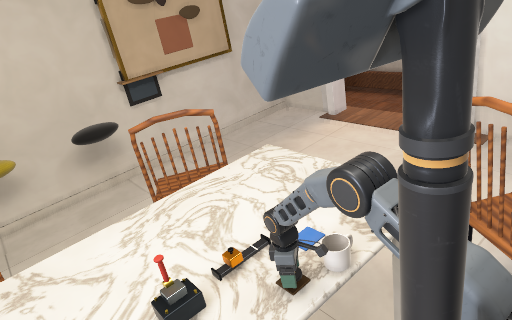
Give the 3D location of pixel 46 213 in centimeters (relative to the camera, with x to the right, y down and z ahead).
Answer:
(-195.2, 49.9, 333.1)

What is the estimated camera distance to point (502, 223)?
1.367 m

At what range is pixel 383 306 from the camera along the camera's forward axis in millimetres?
1779

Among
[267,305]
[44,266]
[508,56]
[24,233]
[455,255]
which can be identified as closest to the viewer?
[455,255]

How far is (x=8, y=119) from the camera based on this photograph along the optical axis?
3.003m

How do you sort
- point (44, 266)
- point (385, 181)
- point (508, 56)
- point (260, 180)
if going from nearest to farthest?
1. point (385, 181)
2. point (44, 266)
3. point (260, 180)
4. point (508, 56)

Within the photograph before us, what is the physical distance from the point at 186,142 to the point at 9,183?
174.0 cm

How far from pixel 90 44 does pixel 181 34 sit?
910mm

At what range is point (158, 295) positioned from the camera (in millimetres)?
1089

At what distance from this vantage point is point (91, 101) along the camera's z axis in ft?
11.120

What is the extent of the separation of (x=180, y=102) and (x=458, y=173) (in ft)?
12.841

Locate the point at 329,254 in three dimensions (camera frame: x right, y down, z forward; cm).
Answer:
(20.9, 26.9, 101.6)

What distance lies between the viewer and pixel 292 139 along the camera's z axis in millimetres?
3910

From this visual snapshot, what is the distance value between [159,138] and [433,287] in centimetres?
383.3

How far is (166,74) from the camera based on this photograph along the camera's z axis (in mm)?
3809

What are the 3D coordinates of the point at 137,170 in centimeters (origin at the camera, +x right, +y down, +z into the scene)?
(-126.4, 11.2, 381.3)

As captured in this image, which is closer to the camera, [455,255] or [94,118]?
[455,255]

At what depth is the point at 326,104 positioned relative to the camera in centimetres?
442.1

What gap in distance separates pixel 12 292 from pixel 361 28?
4.775 ft

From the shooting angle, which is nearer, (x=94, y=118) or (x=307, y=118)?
(x=94, y=118)

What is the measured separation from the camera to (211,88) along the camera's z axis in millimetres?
4202

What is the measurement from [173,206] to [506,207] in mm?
1446

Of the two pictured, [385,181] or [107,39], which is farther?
[107,39]
